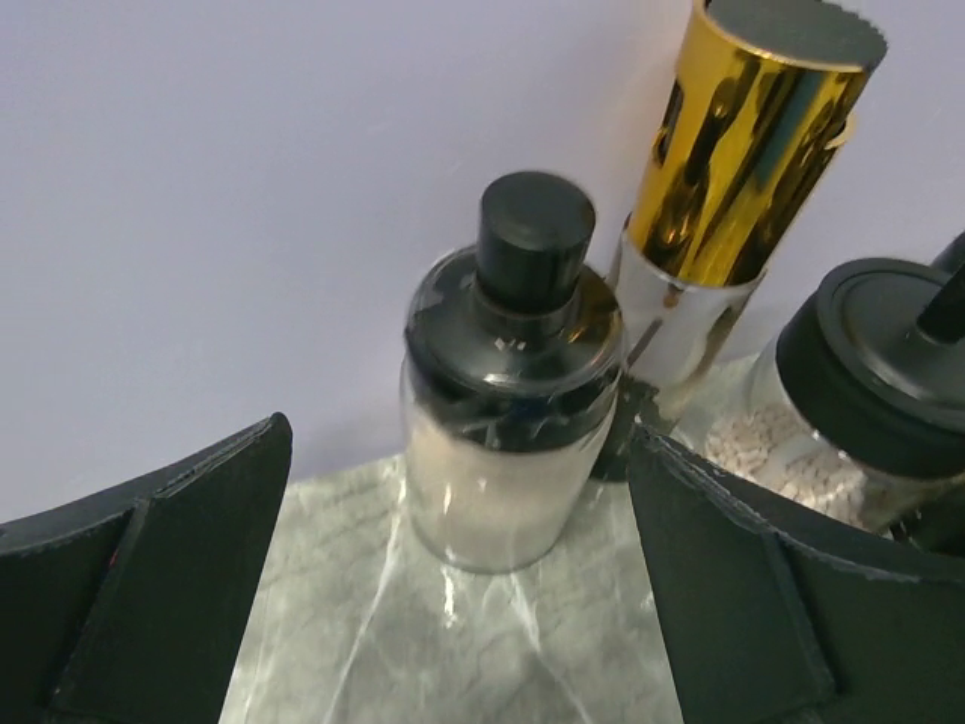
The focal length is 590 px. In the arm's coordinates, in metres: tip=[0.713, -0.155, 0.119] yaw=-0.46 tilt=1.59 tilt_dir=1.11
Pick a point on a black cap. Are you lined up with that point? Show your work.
Black cap: pixel (537, 219)
Going straight down, the gripper lands at: (456, 435)
Error right in the picture ≈ 0.015 m
Error up in the picture ≈ 0.017 m
Picture right, in the arm's axes = (cos(yaw), sin(yaw)) = (cos(-0.46), sin(-0.46)) = (0.896, -0.444)
Picture up, in the arm's axes = (-sin(yaw), cos(yaw)) = (0.444, 0.896)
Move = error right · picture right + error up · picture up = 0.015 · (0.896, -0.444) + 0.017 · (0.444, 0.896) = (0.021, 0.009) m
Goal = tip + move = (0.713, -0.155) + (0.021, 0.009) = (0.734, -0.146) m
Length of the move = √(0.021² + 0.009²) = 0.023 m
Lined up (within 0.02 m)? 0.023 ≥ 0.02, so no
